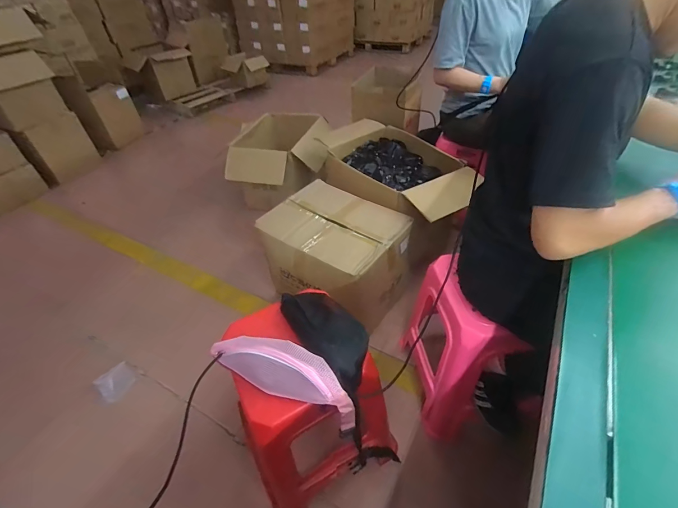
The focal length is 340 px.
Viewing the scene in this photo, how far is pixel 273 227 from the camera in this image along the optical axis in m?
1.268

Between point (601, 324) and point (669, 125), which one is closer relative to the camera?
point (601, 324)

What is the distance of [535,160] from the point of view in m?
0.538

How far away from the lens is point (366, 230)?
1.285 metres

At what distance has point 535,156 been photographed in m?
0.538

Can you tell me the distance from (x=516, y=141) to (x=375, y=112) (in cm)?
171.2

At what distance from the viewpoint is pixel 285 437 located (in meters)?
0.723

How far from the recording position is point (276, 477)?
80.6 cm

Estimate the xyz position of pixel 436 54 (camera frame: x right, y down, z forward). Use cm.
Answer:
(38.4, -78.5, 132.4)

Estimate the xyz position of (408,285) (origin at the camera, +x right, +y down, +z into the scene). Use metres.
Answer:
(0.306, 0.139, 1.477)

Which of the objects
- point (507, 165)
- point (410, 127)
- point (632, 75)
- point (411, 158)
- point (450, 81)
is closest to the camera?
point (632, 75)

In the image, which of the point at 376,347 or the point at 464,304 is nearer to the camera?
the point at 464,304

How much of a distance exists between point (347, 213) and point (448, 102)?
0.734 meters

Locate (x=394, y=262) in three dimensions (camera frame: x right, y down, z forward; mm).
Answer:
(200, 30, 1223)

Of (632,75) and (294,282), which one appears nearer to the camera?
(632,75)

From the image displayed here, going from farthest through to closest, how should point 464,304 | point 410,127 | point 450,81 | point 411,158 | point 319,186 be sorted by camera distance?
1. point 410,127
2. point 411,158
3. point 319,186
4. point 450,81
5. point 464,304

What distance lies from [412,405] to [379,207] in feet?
2.324

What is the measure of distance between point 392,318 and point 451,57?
1020mm

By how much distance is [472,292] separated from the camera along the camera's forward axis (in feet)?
2.679

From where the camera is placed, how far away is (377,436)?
3.039ft

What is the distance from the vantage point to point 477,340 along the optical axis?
81.0cm

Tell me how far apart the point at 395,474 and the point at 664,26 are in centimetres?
117.7

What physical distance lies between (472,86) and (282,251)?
936 mm
